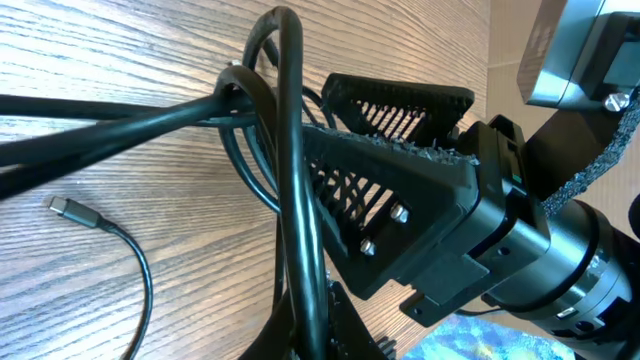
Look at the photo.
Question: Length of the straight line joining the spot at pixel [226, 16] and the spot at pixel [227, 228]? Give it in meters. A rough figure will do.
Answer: Close to 0.18 m.

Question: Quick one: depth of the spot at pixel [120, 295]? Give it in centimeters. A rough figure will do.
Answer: Estimated at 23 cm.

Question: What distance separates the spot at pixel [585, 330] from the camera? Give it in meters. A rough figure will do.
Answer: I'd estimate 0.13 m.

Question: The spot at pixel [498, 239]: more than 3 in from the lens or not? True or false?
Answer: true

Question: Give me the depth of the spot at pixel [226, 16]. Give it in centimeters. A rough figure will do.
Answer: About 27 cm.

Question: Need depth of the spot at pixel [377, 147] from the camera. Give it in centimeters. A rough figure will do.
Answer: I'd say 11 cm.

